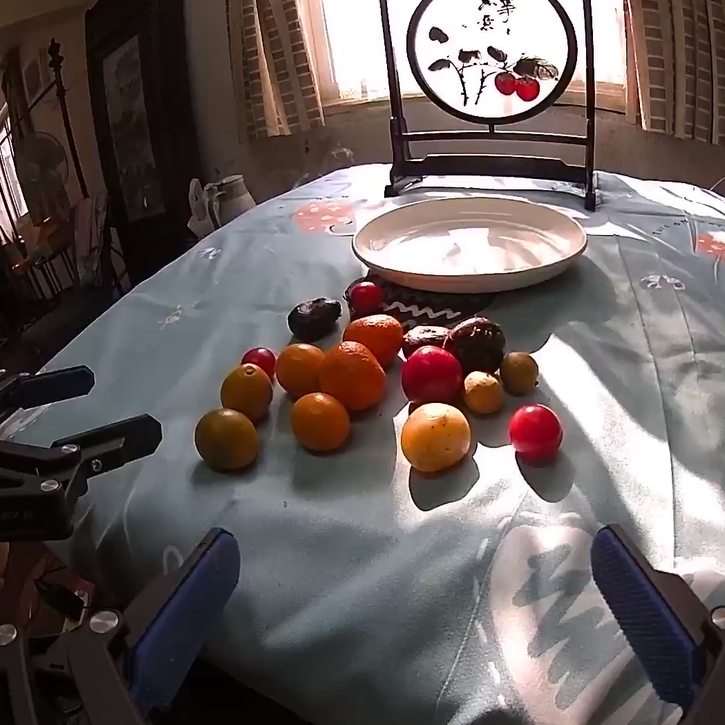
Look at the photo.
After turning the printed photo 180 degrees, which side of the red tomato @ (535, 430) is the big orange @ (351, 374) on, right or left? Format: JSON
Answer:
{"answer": "right"}
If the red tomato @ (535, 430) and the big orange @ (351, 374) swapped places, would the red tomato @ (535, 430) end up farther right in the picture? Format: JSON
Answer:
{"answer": "no"}
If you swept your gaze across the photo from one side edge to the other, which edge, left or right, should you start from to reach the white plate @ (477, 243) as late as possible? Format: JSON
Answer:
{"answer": "left"}
